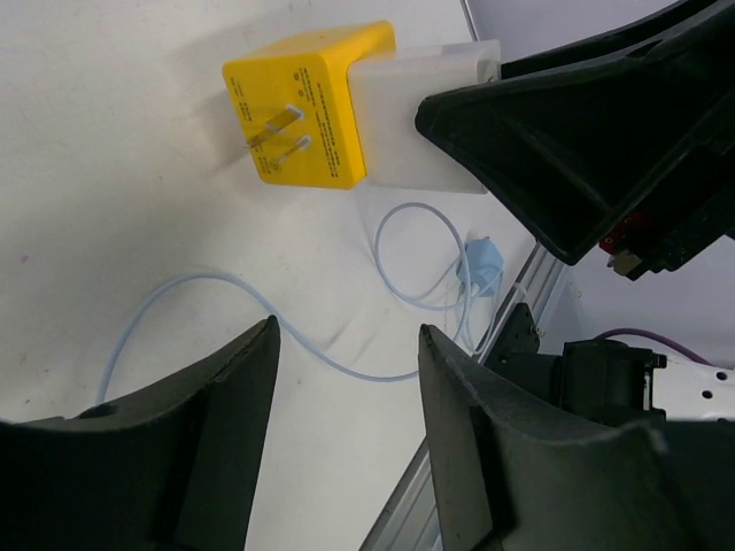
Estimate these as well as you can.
From the viewpoint of someone facing the lens, which side is the plug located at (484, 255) on when compared to the yellow plastic block located at (289, 92), left or right?
left
After rotating the photo 90 degrees clockwise, is the plug lower or higher than the yellow plastic block located at (289, 92)?
lower
A rope from the camera is just long enough to reach the plug. Would it reach the white charger block located at (392, 80) too?
yes
Assuming the plug and the white charger block located at (392, 80) were identical in real size, which would cover fewer pixels, the plug or the white charger block located at (392, 80)?
the plug
